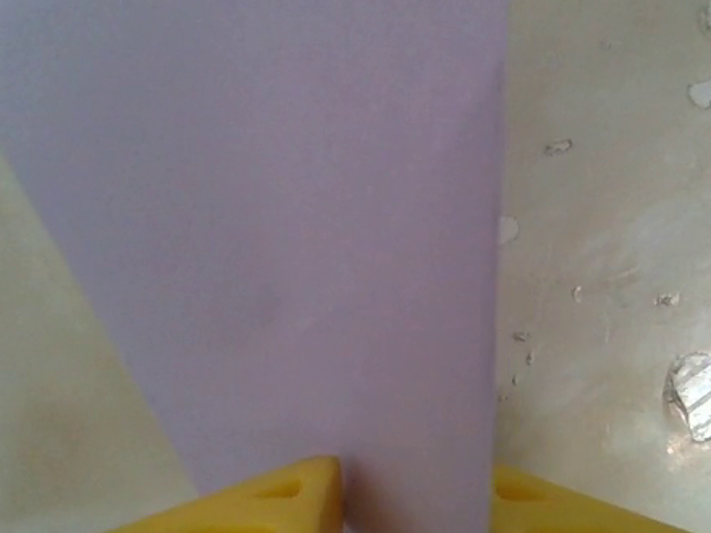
Tell me the distance from the camera to the surface at (x=257, y=354). (Unit: millimeters) 107
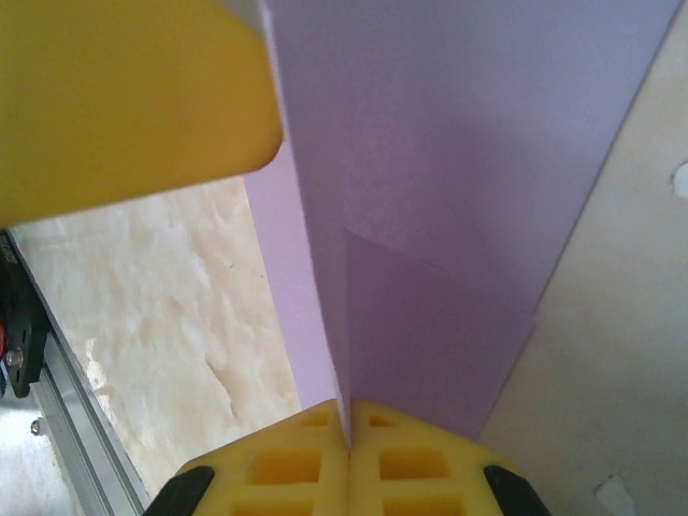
Tell me the distance from the camera to the surface at (x=192, y=449). (Unit: millimeters) 163
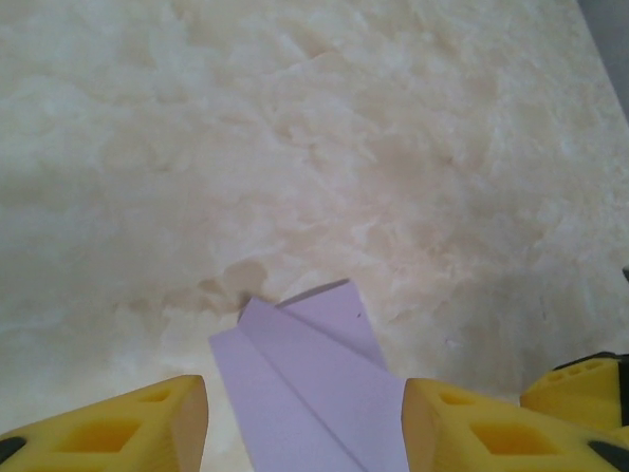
Tell me the distance from the camera to the surface at (x=475, y=162). (Unit: millimeters) 371
